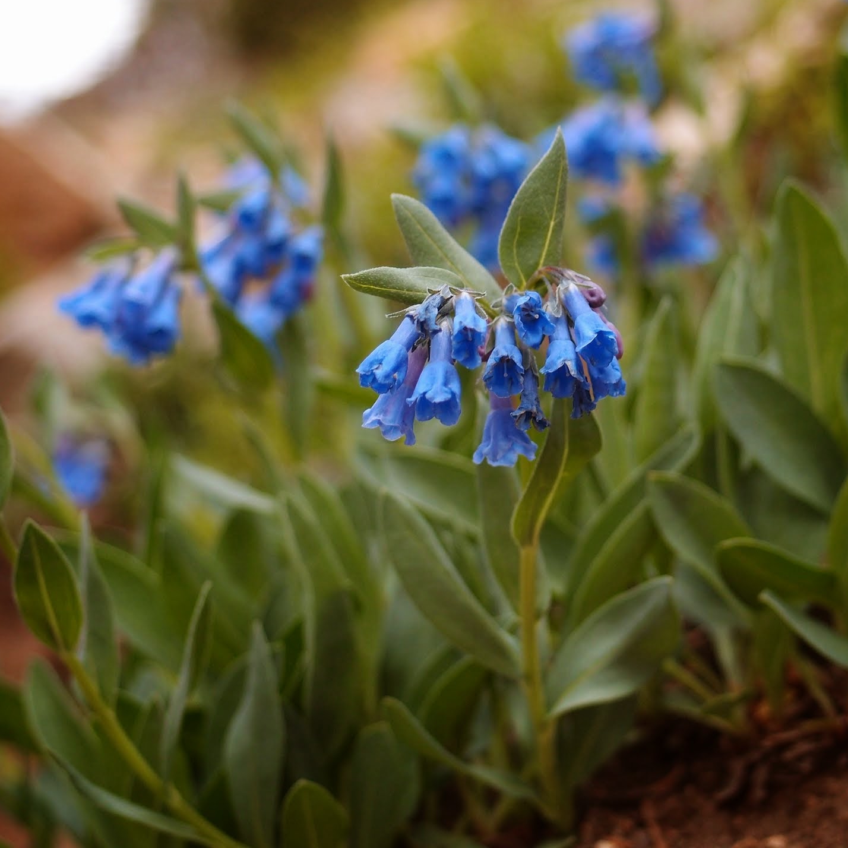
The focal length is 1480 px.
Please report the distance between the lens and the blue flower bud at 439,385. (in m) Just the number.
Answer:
0.256
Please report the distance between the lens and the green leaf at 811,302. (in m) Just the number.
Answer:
0.342
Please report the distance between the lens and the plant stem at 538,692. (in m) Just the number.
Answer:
0.310
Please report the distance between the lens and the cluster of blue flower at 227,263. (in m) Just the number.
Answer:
0.388
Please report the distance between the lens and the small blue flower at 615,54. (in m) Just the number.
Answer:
0.489
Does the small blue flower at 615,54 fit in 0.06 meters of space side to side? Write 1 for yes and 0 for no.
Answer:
1
